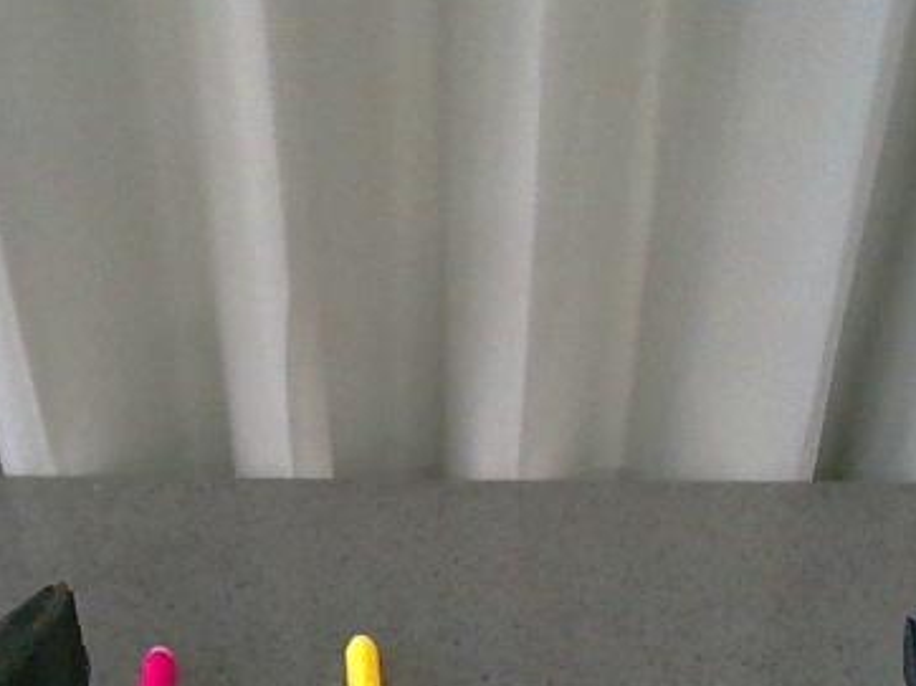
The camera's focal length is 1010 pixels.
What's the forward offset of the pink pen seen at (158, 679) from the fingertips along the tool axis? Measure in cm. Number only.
26.9
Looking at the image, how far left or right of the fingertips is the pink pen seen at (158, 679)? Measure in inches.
left by 4.8
